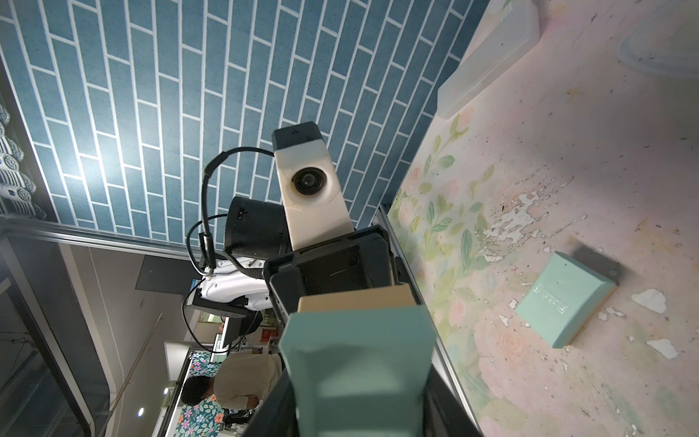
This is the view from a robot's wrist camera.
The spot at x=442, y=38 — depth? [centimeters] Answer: About 53.2 centimeters
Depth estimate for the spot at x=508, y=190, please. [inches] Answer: About 14.2 inches
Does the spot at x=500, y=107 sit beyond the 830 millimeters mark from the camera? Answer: No
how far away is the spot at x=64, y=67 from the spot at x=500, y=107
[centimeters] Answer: About 79.0 centimeters
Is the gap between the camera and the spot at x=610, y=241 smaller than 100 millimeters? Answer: No
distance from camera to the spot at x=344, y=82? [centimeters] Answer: About 55.6 centimeters
